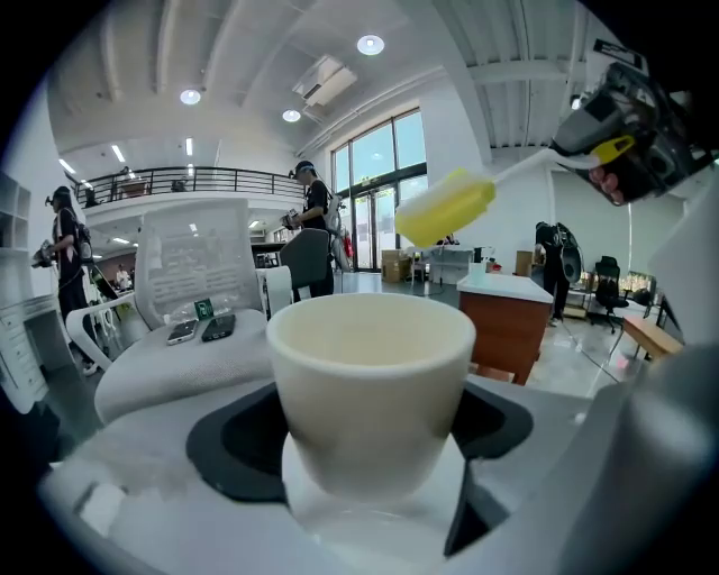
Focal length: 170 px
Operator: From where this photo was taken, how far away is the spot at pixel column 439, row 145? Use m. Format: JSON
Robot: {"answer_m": 2.63}
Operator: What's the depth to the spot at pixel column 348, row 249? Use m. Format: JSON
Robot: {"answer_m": 4.87}
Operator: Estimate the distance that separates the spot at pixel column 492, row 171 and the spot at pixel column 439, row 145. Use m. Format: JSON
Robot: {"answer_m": 1.19}
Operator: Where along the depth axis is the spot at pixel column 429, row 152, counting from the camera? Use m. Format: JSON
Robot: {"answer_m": 2.81}
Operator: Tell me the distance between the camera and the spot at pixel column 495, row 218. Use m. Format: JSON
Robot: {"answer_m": 2.43}
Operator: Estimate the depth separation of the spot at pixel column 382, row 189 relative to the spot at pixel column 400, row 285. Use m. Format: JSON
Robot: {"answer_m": 0.91}
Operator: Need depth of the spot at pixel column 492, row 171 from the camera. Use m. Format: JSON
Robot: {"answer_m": 2.22}
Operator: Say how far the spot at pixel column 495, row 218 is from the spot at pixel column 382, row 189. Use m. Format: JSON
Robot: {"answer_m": 2.86}
